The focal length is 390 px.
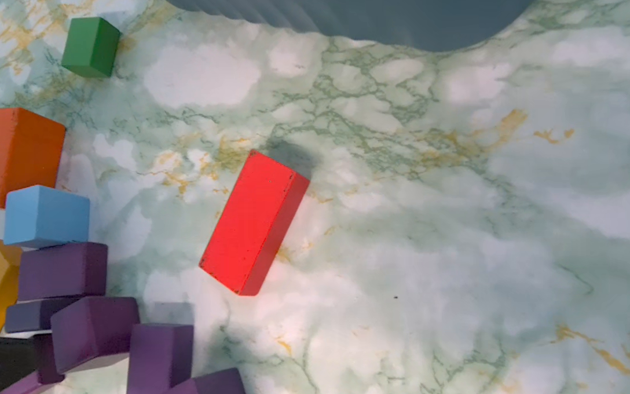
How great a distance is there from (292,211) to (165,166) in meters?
0.09

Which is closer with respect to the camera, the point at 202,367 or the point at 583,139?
the point at 583,139

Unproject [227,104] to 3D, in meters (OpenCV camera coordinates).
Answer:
(-0.047, -0.046, 0.224)

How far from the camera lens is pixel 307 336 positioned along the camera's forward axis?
174mm

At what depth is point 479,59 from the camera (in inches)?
6.77

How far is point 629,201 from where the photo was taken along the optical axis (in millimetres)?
137

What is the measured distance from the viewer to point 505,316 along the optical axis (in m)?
0.14

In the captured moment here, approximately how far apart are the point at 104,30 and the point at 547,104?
25.5 cm

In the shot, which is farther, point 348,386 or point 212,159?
point 212,159

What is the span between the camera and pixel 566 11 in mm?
163

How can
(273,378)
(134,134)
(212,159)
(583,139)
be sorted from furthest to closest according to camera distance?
1. (134,134)
2. (212,159)
3. (273,378)
4. (583,139)

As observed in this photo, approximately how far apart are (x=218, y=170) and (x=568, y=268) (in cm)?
16.9

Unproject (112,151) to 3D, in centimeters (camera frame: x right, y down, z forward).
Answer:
(-12.6, -2.5, 25.3)

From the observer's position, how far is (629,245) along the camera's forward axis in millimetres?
134

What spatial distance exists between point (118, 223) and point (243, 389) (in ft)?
0.41

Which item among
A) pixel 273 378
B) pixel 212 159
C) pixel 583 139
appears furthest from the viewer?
pixel 212 159

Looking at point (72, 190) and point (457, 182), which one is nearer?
point (457, 182)

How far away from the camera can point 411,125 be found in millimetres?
178

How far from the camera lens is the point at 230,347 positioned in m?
0.19

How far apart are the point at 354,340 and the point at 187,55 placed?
18.3cm

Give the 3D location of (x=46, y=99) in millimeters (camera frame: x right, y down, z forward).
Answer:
(-189, -62, 294)

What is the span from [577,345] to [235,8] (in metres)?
0.20

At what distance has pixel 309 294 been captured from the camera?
179mm
